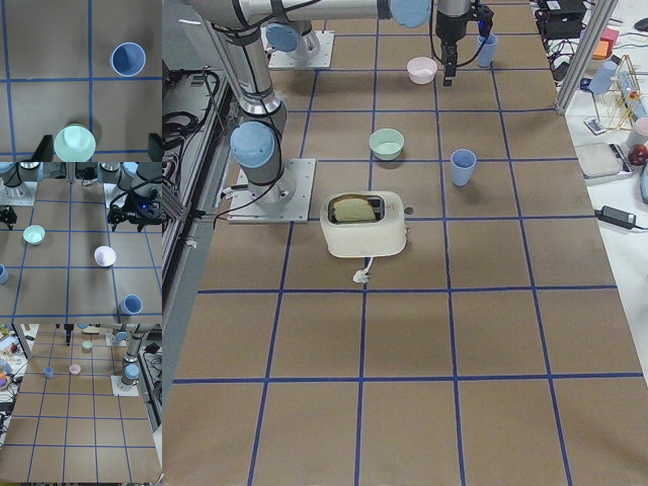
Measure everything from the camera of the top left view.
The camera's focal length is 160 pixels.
The horizontal offset in the image from the tool tip to the mint-green bowl seen at (74, 147) is 55mm left.
Looking down the gripper's axis, the fingertips are behind the mint-green bowl seen at (74, 147) by 319mm.
In the eye-in-hand camera, the up/down gap between the gripper's aim and the mint-green bowl seen at (74, 147) is 190mm down.
